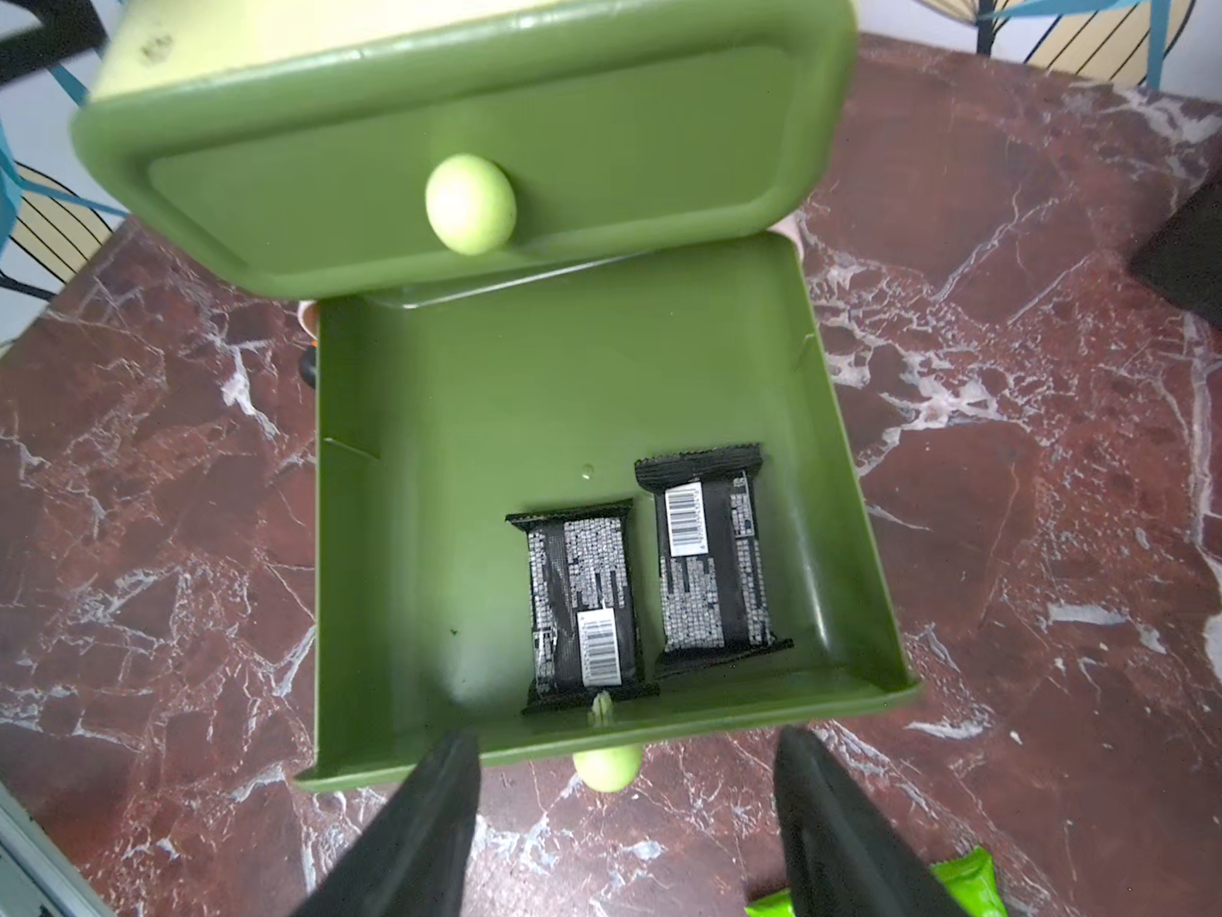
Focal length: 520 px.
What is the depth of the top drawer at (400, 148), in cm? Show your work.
Physical size ~ 19.3 cm
Endpoints: (77, 148), (827, 148)
Size in pixels = 827 - 77 = 750 px
Depth = focal length * physical size / size in pixels = 520 * 19.3 / 750 = 13.4 cm
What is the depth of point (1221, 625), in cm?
24.7
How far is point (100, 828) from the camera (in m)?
0.29
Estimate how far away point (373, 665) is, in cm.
21.6
